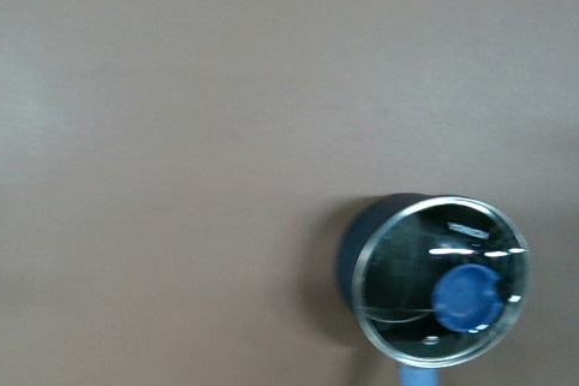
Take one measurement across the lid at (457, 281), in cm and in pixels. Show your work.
Actual span ≈ 17.2 cm
Opposite edges: (353, 281), (526, 281)
Span in the image = 526 - 353 = 173 px
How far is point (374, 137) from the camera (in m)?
0.498
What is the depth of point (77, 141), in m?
0.484
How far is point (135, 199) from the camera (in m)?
0.500
